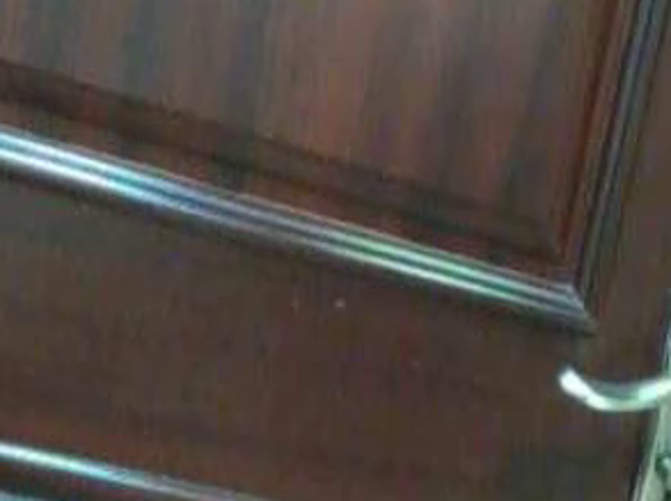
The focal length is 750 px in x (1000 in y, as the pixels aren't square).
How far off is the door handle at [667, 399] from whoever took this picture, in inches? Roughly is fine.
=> 17 inches
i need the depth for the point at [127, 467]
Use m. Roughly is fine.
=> 0.48 metres
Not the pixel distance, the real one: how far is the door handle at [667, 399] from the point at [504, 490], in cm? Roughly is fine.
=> 12 centimetres
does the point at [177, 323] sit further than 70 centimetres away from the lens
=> no
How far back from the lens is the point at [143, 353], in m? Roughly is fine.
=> 0.47 metres
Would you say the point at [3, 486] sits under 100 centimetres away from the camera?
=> yes
